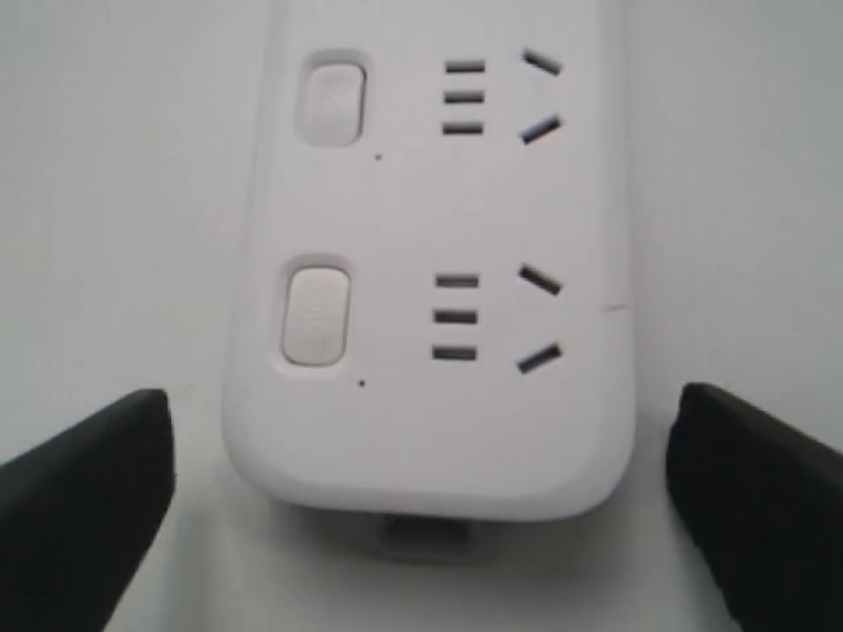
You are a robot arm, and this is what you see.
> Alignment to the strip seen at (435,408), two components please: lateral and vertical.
0.1 cm right and 1.4 cm up should do it.
